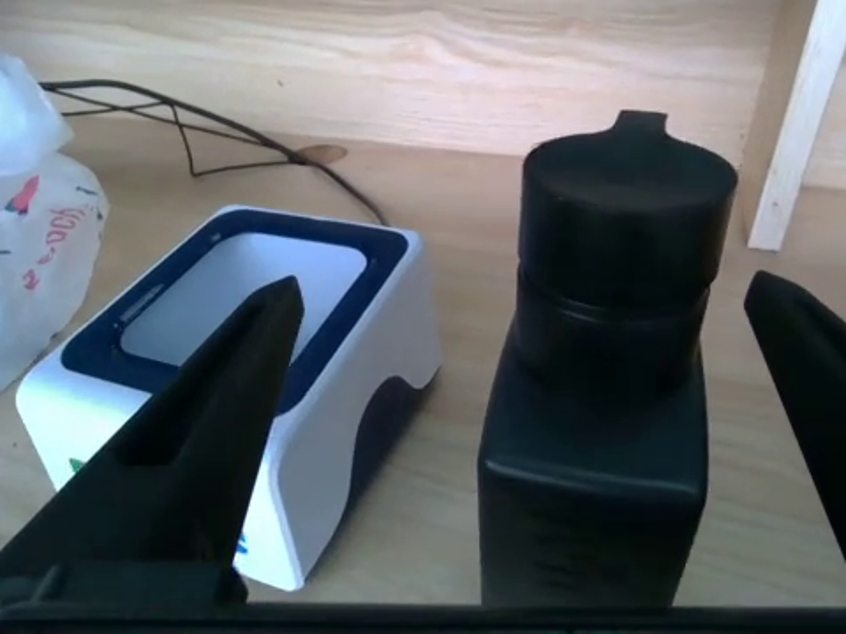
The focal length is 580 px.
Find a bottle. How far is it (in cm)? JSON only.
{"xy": [591, 460], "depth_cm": 8.2}
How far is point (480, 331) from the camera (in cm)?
27.2
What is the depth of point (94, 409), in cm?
16.1
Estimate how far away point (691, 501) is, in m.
0.079
